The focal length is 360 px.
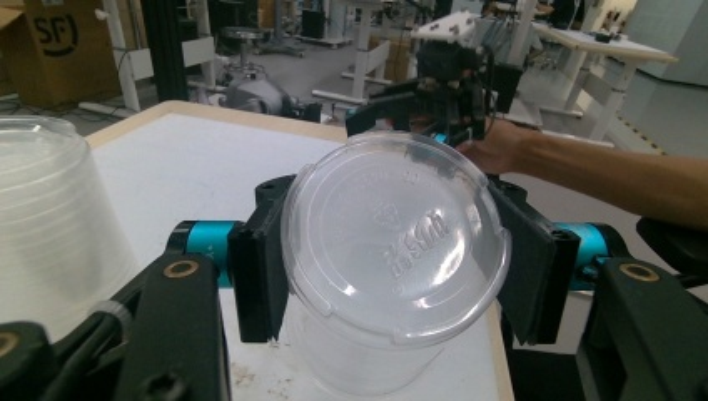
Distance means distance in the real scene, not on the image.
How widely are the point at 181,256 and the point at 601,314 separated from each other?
0.271 ft

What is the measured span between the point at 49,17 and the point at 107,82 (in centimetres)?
43.7

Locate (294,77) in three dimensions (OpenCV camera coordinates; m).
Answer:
(-0.512, -1.055, 3.112)

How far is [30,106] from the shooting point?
2.038 meters

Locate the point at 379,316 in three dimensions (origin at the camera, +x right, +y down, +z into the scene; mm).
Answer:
(6, 27, 83)

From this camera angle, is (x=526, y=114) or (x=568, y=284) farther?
(x=526, y=114)

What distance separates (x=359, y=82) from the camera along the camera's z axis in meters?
2.651

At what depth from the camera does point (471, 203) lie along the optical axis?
97mm

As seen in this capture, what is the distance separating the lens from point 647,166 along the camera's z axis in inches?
14.31

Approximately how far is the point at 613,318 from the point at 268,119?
68.4 centimetres

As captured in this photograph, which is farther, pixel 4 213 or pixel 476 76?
pixel 476 76

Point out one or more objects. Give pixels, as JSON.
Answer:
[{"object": "single clear plastic cup", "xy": [393, 243]}]

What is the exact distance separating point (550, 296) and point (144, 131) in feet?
1.988

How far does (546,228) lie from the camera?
0.081 metres

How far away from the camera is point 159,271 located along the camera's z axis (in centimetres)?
6.7

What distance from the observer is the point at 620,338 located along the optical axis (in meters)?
0.060

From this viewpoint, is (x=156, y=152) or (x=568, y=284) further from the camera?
(x=156, y=152)

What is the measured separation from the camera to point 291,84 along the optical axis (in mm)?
2931
